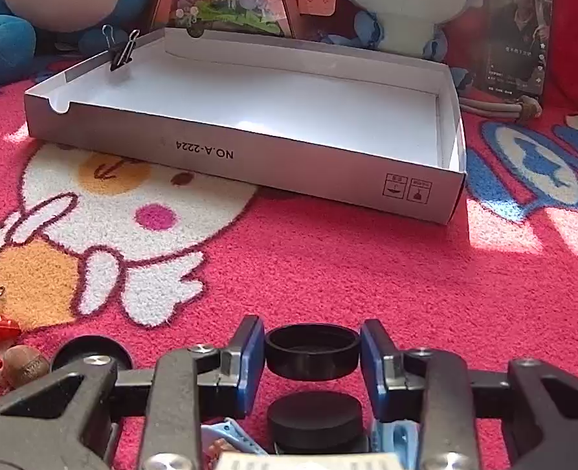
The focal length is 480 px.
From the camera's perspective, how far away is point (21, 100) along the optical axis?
0.363 meters

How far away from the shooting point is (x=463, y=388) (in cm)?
7.9

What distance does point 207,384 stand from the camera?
95 millimetres

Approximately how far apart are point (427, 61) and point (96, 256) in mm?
345

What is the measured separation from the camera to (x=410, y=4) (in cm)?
40.4

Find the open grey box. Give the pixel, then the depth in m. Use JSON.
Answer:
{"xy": [252, 111], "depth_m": 0.369}

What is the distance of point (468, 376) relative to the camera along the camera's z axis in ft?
0.276

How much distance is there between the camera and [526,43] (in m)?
0.457

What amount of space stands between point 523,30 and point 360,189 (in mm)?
349

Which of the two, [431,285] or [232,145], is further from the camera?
[232,145]

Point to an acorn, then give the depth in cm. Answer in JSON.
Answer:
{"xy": [26, 363], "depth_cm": 15.5}

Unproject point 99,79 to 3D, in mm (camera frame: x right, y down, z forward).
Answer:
(-165, -132, 379)

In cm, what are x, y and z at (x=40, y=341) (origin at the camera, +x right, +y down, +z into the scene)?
(-10.4, 4.5, 17.9)

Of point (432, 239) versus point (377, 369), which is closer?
point (377, 369)

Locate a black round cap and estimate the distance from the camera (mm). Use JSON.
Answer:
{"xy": [312, 350], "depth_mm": 137}

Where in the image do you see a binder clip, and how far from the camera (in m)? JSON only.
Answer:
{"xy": [123, 52], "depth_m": 0.395}

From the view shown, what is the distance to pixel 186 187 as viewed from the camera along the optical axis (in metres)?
0.279

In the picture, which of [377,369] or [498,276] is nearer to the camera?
[377,369]

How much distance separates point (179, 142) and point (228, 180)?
3.7cm

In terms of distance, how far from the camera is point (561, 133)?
0.401 m

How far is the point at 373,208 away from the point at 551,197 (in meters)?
0.138
